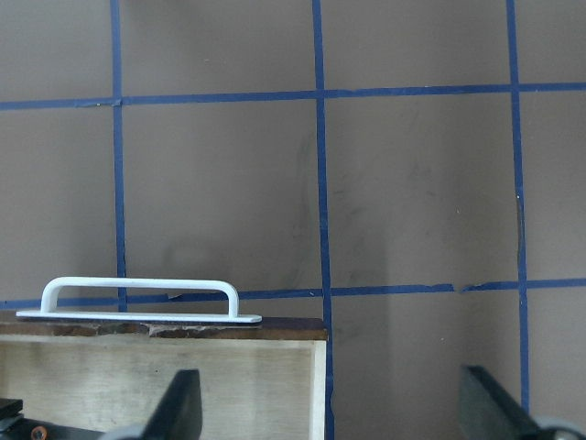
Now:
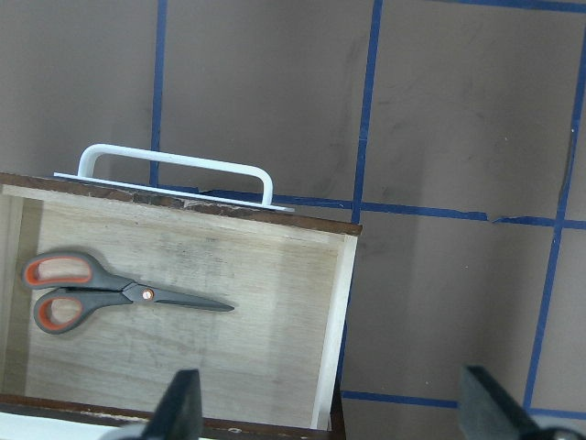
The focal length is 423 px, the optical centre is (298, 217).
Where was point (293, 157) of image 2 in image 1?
[259, 252]
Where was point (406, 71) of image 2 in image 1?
[355, 160]
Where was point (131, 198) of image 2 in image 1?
[95, 332]
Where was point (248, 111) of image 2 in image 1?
[210, 214]
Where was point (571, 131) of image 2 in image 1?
[517, 198]
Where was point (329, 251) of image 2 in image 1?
[301, 351]
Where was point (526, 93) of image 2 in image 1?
[469, 167]
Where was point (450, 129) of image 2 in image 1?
[404, 209]
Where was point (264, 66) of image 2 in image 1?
[221, 170]
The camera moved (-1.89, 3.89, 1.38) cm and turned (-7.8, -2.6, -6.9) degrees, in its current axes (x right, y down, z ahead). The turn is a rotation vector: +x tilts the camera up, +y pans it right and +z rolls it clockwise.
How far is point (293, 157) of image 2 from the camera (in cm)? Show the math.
In image 1: (259, 252)
Lens distortion: small
Without the rotation = (259, 252) rotated by (7.8, 2.6, 6.9) degrees = (278, 191)
Shift in y = 191 − 157 = 34 px
Pixels from centre = 191 − 217 = -26 px
Depth = (focal length × move down − pixels from centre × move ahead) ÷ shift = (423 × 3.89 − (-26) × 1.38) ÷ 34 = (1645.47 − (-35.88)) ÷ 34 = 1681.35 ÷ 34 = 49.5 cm
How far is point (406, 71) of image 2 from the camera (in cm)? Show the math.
In image 1: (355, 160)
Lens distortion: small
Without the rotation = (355, 160) rotated by (7.8, 2.6, 6.9) degrees = (387, 108)
Shift in y = 108 − 71 = 37 px
Pixels from centre = 108 − 217 = -109 px
Depth = (focal length × move down − pixels from centre × move ahead) ÷ shift = (423 × 3.89 − (-109) × 1.38) ÷ 37 = (1645.47 − (-150.42)) ÷ 37 = 1795.89 ÷ 37 = 48.5 cm
